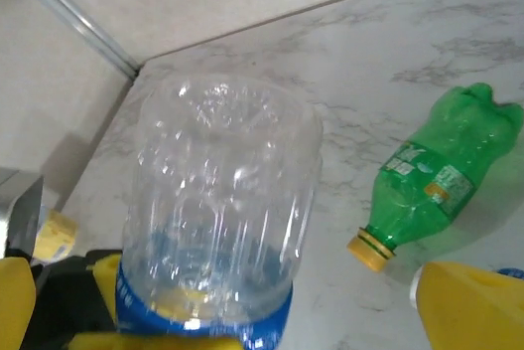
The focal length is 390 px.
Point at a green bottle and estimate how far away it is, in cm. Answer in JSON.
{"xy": [436, 171], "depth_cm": 27.4}
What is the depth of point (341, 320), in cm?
30.8
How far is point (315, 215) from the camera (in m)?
0.38
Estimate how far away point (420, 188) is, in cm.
27.5
